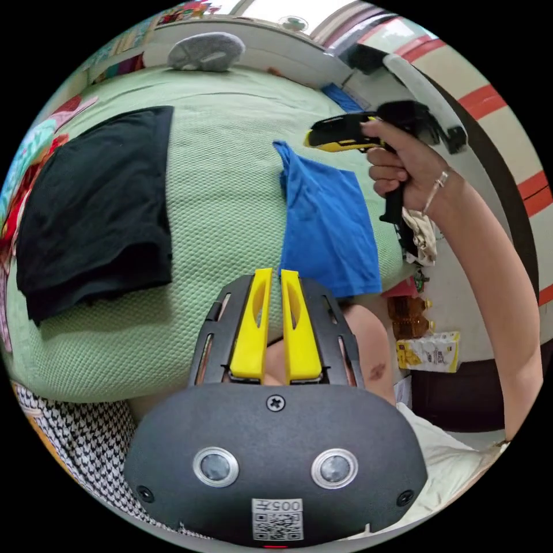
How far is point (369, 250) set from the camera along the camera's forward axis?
367 mm

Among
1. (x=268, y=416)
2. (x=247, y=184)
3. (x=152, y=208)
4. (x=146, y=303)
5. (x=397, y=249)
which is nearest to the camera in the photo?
(x=268, y=416)

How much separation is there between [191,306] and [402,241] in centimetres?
67.5

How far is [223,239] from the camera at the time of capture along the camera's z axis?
0.252m

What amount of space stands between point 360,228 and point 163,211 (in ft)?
1.396

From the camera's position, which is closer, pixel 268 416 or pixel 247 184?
pixel 268 416

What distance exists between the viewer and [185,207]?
0.232m

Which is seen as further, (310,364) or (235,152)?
(235,152)

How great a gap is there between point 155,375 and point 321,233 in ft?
1.314

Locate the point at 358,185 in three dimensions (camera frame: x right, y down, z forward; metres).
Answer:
(0.241, -0.292, 0.414)

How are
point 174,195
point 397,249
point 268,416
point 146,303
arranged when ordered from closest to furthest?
point 268,416 < point 146,303 < point 174,195 < point 397,249

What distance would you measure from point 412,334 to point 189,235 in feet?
5.837

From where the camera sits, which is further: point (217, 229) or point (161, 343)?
point (217, 229)

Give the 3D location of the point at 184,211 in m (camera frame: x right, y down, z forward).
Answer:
(-0.160, -0.114, 0.230)

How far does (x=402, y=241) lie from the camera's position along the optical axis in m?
0.490

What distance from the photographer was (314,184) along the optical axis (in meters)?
0.345

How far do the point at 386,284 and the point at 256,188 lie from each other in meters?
0.497

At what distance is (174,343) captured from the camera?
201 mm

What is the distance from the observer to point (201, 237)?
23.7 cm

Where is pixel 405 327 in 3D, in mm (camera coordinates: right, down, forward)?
(1196, 453, 1225)

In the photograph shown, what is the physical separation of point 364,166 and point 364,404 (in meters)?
0.797

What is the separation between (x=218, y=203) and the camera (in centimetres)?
25.8

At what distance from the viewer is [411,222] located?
17.00 inches
